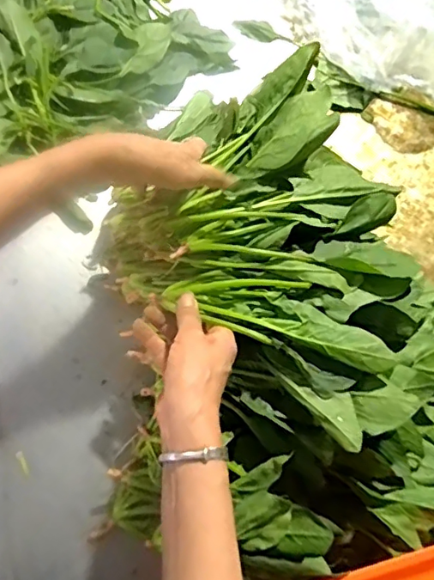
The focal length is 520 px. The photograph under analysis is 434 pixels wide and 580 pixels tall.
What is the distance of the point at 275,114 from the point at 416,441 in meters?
0.344

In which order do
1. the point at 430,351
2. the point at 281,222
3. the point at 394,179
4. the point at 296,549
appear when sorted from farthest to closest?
the point at 394,179
the point at 430,351
the point at 281,222
the point at 296,549

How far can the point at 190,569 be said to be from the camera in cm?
34.6

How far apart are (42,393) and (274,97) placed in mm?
390

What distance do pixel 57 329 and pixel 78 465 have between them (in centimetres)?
14.2

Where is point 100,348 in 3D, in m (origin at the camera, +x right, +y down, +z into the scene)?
(-0.130, 0.062, 0.573)

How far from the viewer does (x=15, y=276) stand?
1.954 ft

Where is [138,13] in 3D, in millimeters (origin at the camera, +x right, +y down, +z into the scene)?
(-114, -404, 710)

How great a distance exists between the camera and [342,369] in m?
0.460

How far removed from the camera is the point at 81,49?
0.631 metres

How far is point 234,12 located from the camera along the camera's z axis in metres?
0.748

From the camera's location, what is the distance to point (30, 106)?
60.6 cm

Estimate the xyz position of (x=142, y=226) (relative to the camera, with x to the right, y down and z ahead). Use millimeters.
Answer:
(-76, -66, 518)

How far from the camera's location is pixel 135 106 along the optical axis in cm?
65.7

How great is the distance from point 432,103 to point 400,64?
0.230ft

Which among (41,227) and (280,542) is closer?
(280,542)

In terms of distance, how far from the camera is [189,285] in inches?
18.67

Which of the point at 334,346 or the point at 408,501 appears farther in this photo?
the point at 408,501

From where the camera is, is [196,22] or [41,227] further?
[196,22]

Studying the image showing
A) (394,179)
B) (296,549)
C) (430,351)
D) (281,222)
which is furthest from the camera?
(394,179)

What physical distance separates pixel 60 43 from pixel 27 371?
0.411m

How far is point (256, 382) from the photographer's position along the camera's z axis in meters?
0.481

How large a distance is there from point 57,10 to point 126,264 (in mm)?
385
